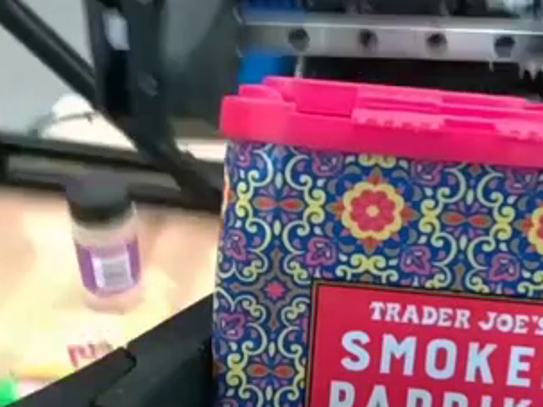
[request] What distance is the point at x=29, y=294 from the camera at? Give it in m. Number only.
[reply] 0.511
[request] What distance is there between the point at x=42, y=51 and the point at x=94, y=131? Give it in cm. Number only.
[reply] 17.3
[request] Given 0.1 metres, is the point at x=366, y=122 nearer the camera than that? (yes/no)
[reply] yes
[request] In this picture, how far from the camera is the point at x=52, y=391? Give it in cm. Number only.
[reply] 6.8
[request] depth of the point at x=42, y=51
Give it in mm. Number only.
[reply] 519
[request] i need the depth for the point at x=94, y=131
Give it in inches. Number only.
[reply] 27.0
